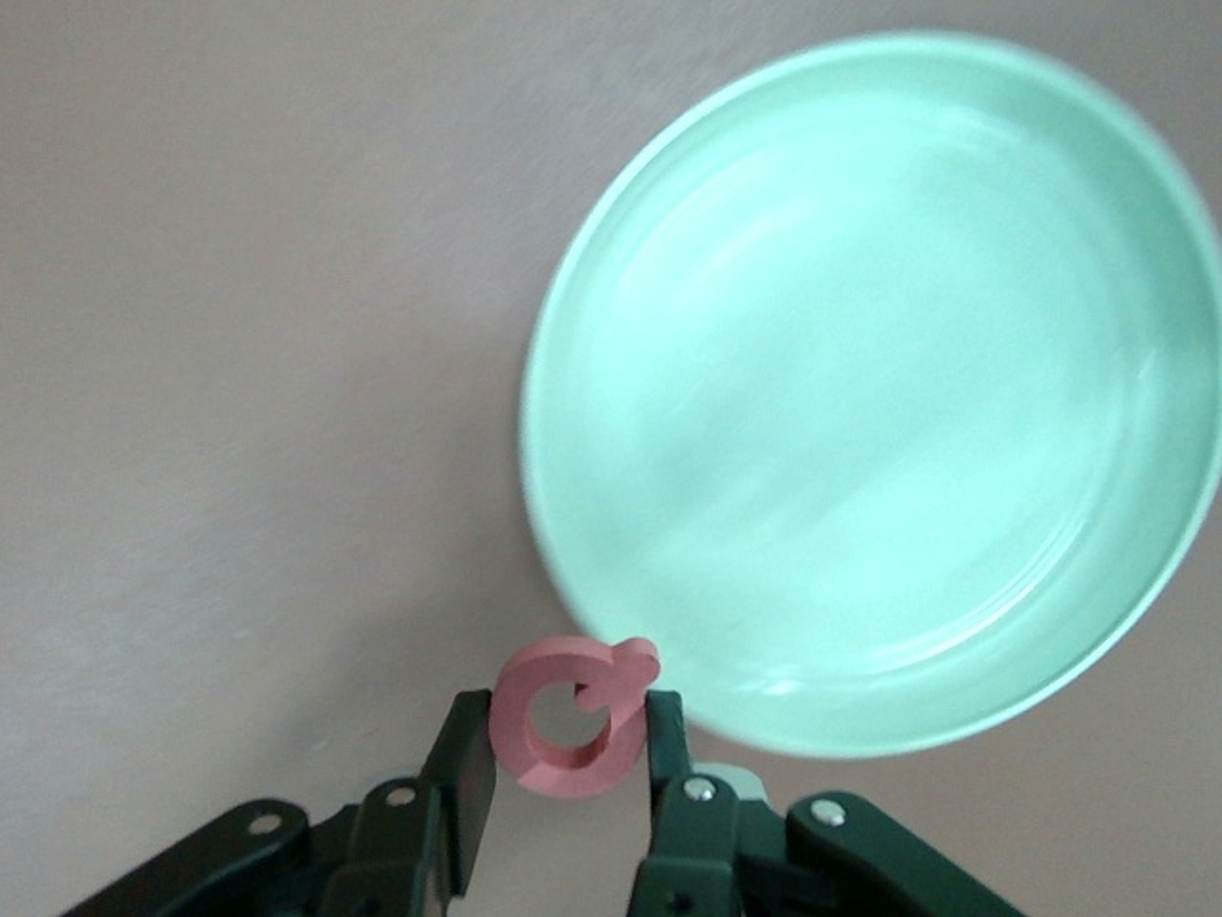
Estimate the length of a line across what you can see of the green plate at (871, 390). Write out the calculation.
Real size ≈ 19.9 cm
Opposite edges: (870, 39), (870, 755)
Apparent size = 755 - 39 = 716 px
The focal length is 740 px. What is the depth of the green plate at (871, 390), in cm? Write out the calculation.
Distance = focal length · real size / apparent size = 740 · 19.9 / 716 = 20.6 cm
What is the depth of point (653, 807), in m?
0.124
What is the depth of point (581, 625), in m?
0.237
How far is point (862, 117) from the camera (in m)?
0.201
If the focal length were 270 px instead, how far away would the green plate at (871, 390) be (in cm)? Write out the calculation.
Distance = focal length · real size / apparent size = 270 · 19.9 / 716 = 7.5 cm
